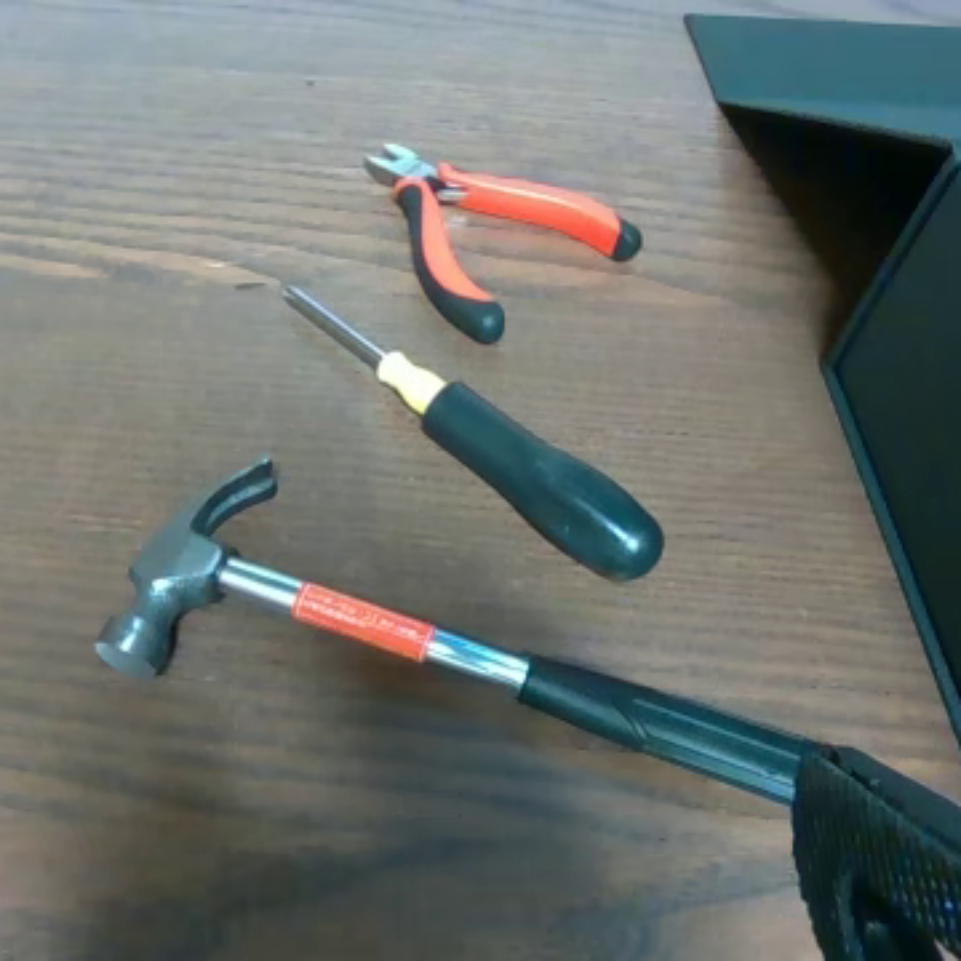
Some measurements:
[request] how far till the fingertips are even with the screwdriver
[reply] about 13.6 centimeters
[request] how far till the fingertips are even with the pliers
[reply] about 26.8 centimeters
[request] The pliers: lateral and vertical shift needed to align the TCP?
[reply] right by 1.9 centimeters, up by 3.0 centimeters
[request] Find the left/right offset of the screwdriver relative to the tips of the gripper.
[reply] right by 4.9 centimeters
